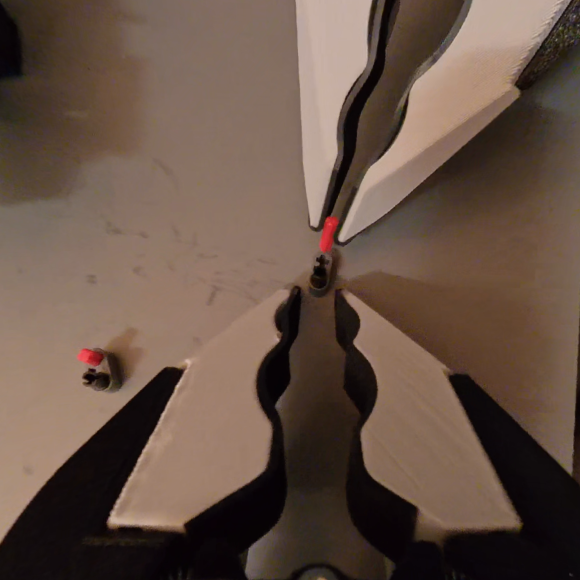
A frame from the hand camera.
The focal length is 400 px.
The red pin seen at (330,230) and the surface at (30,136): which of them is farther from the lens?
The surface at (30,136) is the more distant one.
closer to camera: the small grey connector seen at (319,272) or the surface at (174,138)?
The small grey connector seen at (319,272), by the look of it.
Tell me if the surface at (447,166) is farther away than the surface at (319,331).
yes
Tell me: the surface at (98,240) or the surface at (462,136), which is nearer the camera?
The surface at (462,136) is in front.
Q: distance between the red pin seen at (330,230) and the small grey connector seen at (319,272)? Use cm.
My estimate is 2 centimetres.
